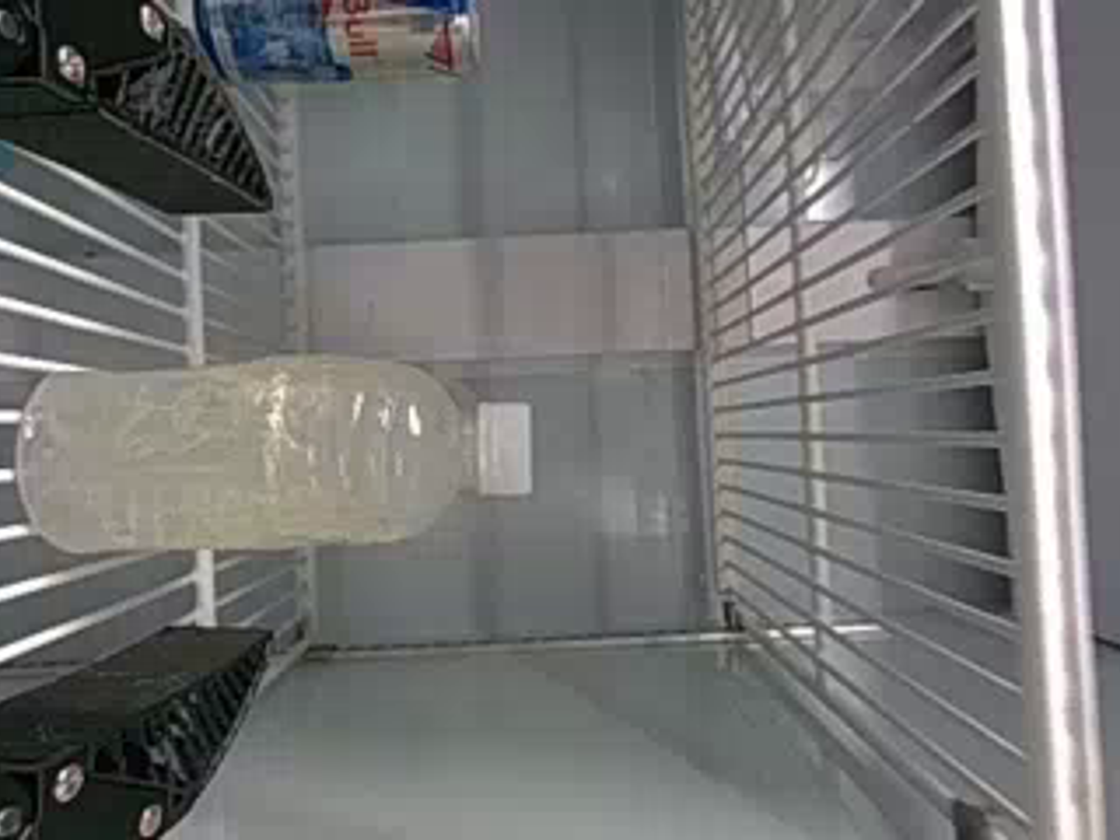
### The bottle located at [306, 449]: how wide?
About 58 mm.

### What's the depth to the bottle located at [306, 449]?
About 229 mm.

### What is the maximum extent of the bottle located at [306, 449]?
About 152 mm.

